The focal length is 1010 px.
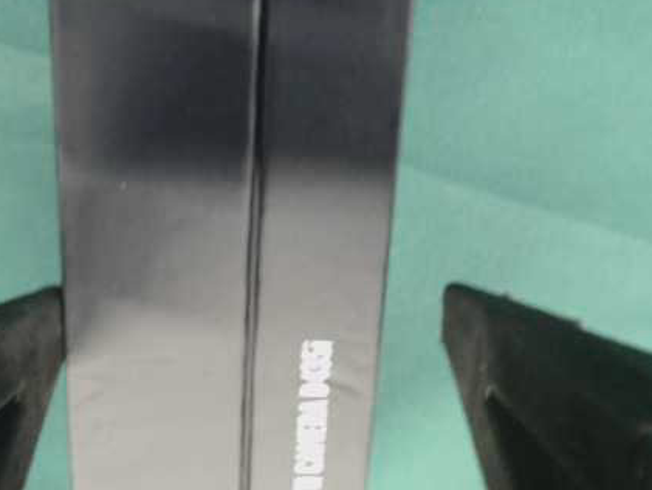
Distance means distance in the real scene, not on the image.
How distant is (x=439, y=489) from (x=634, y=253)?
0.084 m

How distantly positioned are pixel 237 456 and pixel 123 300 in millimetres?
34

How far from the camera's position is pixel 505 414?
0.443ft

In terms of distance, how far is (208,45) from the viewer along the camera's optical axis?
142mm

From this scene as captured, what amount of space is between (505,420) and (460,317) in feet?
0.063

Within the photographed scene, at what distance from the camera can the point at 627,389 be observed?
10.7 centimetres

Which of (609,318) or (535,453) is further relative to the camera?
(609,318)

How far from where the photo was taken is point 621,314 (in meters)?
0.259

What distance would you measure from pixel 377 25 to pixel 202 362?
0.061 meters

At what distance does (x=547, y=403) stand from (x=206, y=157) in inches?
2.45

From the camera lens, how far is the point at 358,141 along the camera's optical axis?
14.8 cm

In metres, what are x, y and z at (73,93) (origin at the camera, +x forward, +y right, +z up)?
(0.146, -0.037, 0.022)

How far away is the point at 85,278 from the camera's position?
158 mm

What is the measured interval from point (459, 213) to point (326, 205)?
0.337ft

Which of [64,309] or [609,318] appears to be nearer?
[64,309]

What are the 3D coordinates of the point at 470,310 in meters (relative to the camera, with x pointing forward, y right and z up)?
(0.144, 0.020, -0.009)

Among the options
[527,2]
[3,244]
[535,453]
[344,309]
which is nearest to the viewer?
[535,453]

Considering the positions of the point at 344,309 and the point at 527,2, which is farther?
the point at 527,2

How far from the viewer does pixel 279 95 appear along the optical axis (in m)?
0.145

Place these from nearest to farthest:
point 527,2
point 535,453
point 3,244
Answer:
point 535,453
point 527,2
point 3,244

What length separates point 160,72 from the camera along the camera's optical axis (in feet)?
0.474

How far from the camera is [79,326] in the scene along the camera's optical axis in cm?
16.1

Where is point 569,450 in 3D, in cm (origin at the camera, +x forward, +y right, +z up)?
(11.1, 2.6, -2.2)
